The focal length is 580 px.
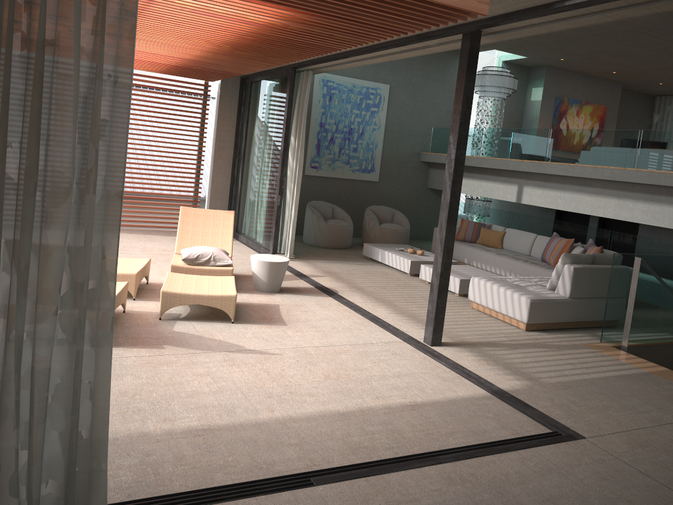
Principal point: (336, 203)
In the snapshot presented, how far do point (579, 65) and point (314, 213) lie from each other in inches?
282

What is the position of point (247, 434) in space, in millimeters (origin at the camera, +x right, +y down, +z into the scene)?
(-527, 1369, 3440)

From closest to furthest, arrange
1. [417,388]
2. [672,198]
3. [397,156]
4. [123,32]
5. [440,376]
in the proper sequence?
1. [123,32]
2. [417,388]
3. [440,376]
4. [672,198]
5. [397,156]

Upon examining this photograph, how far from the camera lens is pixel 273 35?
18.6ft

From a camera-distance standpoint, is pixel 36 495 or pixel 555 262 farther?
pixel 555 262

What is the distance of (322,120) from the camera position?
11.7m

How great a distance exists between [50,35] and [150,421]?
7.67 feet

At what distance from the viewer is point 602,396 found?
4673 mm

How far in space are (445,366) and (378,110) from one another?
7940 mm

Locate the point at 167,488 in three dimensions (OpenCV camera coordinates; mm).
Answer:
(-822, 1386, 2831)

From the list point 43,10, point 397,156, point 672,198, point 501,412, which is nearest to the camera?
point 43,10

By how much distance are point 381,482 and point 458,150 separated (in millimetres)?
3116

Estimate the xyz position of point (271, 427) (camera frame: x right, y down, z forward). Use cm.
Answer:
(-40, 137, 357)

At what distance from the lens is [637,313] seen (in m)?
6.48

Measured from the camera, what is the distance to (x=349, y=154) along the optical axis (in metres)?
12.0

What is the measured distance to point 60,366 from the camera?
232 cm

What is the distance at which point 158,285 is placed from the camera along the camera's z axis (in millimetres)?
6641

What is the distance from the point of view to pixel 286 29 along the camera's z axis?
17.3ft

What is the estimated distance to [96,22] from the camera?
2.15m

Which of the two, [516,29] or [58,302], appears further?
[516,29]

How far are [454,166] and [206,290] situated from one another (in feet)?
8.61

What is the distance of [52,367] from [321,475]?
1518 mm

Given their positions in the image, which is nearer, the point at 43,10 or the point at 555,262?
the point at 43,10
